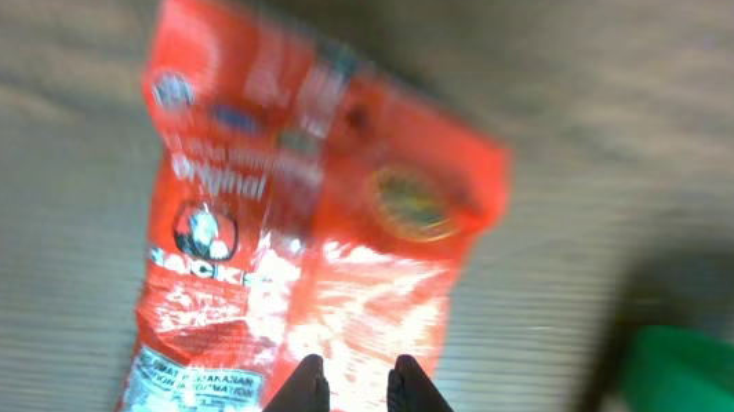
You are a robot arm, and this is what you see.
Question: The green ribbed lid should sit in the middle of the final image. Adding canvas is not allowed, only trimming: which side, left or right?
Answer: left

Question: Cropping away the half of the image without the green ribbed lid, which half would be kept, left or right?
Answer: right

